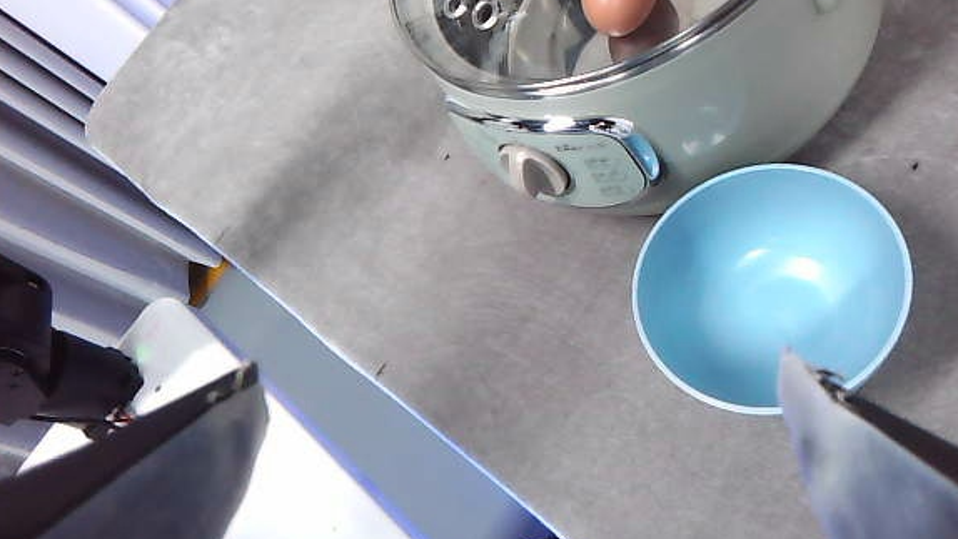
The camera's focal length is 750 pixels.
Please state whether the lid is down or up from the bowl at (775,257) in the image frame.
Answer: Up
Which way, left or right, should the lid be dragged across the image to reach the bowl at (775,257)?
Answer: Right
